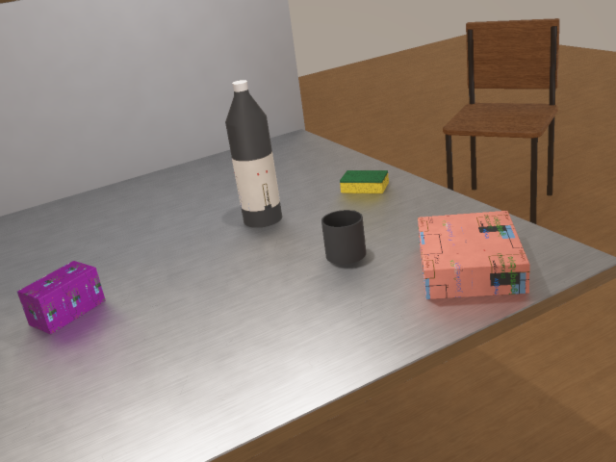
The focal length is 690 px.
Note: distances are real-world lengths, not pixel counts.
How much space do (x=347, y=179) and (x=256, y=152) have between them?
0.881 ft

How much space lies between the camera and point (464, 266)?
1.12 metres

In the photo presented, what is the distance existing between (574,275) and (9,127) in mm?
1358

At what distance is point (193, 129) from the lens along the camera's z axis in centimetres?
195.1

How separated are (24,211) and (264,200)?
27.93 inches

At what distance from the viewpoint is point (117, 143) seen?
73.10 inches

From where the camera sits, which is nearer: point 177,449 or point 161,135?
point 177,449

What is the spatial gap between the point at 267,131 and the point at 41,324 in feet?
1.91

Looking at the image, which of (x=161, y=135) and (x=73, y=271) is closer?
(x=73, y=271)

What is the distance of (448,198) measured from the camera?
151.1 centimetres

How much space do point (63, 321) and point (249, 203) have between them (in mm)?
460

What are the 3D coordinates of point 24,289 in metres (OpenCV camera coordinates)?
(-0.501, 0.103, 1.213)

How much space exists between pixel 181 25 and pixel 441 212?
89.3 cm

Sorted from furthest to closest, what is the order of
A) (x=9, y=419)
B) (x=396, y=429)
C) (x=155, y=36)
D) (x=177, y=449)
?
(x=396, y=429), (x=155, y=36), (x=9, y=419), (x=177, y=449)

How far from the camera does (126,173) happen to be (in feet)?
6.22

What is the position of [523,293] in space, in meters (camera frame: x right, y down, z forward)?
(0.354, 0.102, 1.129)

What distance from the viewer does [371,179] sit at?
5.192 feet

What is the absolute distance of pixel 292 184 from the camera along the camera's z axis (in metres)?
1.71

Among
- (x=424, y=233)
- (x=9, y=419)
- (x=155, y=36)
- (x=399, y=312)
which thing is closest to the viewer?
(x=9, y=419)

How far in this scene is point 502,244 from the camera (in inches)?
46.13

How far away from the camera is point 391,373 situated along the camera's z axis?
0.99 meters

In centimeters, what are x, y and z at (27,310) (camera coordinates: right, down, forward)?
(-49.8, 14.1, 121.7)

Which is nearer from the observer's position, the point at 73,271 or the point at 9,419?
the point at 9,419
